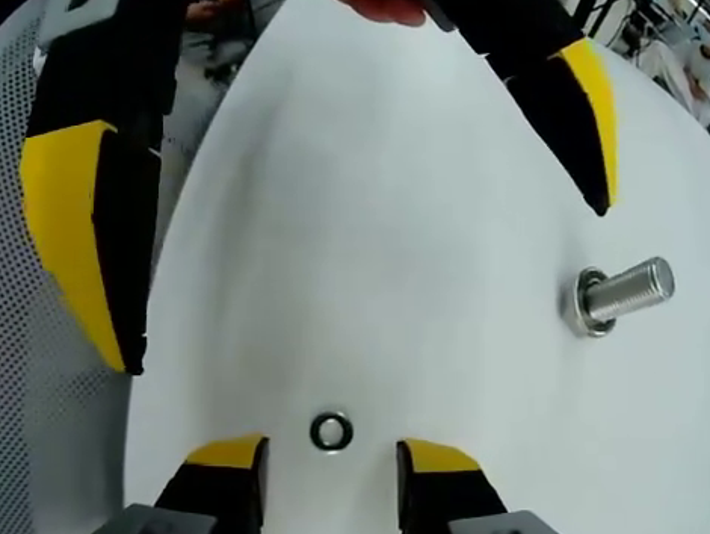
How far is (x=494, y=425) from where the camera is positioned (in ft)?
0.433

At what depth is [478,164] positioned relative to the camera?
178mm

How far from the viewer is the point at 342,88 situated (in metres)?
0.196

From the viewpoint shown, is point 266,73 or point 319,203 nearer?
point 319,203

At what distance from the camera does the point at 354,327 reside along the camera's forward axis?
0.146 m

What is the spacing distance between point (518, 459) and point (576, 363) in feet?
0.199

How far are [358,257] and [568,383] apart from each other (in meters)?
0.134

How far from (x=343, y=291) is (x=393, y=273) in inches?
1.01

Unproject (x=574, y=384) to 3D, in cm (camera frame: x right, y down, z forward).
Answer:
(12.4, 6.0, 13.8)

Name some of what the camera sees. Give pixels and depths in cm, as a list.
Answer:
- small washer (333, 430): 13.1 cm

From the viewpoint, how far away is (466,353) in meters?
0.143

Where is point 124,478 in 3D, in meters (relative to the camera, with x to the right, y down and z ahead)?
(-0.127, 0.116, 0.115)

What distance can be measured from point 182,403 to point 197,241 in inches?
3.41

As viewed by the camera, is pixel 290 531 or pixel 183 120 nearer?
pixel 290 531

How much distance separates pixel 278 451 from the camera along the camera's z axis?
0.415 feet

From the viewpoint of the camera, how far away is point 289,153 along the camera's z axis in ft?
0.581

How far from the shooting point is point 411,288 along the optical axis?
0.501 feet
